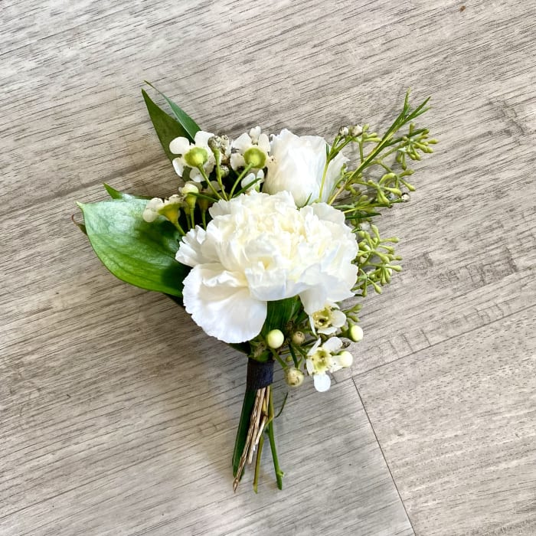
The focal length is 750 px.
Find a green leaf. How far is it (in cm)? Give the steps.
Location: (135, 245)
Edge pixels: (79, 203), (182, 286)
Span in pixels = √((182 − 79)² + (286 − 203)²) = 132 px
Physical span ≈ 4.3 cm
Depth = focal length × physical span / span in pixels = 750 × 4.3 / 132 = 24.4 cm
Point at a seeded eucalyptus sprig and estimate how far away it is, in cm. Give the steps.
Location: (377, 189)
Edge pixels: (354, 313), (407, 91)
Span in pixels = √((407 − 354)² + (313 − 91)²) = 228 px
Physical span ≈ 8.0 cm
Depth = focal length × physical span / span in pixels = 750 × 8.0 / 228 = 26.3 cm
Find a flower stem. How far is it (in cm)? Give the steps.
Location: (273, 446)
Edge pixels: (270, 390), (279, 488)
Span in pixels = √((279 − 270)² + (488 − 390)²) = 98 px
Physical span ≈ 3.5 cm
Depth = focal length × physical span / span in pixels = 750 × 3.5 / 98 = 26.8 cm
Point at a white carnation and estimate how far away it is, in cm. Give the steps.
Location: (265, 262)
Edge pixels: (184, 288), (352, 234)
Span in pixels = √((352 − 184)² + (288 − 234)²) = 176 px
Physical span ≈ 5.3 cm
Depth = focal length × physical span / span in pixels = 750 × 5.3 / 176 = 22.6 cm
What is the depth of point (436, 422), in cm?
28.1
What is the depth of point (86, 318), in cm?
27.7
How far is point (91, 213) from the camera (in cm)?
23.8
